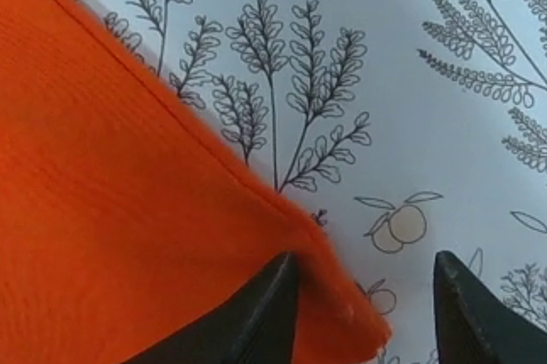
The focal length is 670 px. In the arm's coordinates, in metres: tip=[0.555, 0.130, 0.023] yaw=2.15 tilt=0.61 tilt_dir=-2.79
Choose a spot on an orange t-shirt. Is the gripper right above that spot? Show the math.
Orange t-shirt: at (12, 207)
Spot straight below the gripper: (359, 254)
Error right in the picture ≈ -0.075 m
Error up in the picture ≈ 0.015 m
Picture right, in the arm's axes = (cos(yaw), sin(yaw)) = (cos(2.15), sin(2.15)) = (-0.547, 0.837)
Picture up, in the arm's axes = (-sin(yaw), cos(yaw)) = (-0.837, -0.547)
Move = error right * picture right + error up * picture up = -0.075 * (-0.547, 0.837) + 0.015 * (-0.837, -0.547) = (0.028, -0.071) m
New position = tip + move = (0.555, 0.130) + (0.028, -0.071) = (0.583, 0.059) m
Length of the move = sqrt(0.028^2 + (-0.071)^2) = 0.076 m
Lined up (within 0.02 m)? 0.076 >= 0.02, so no
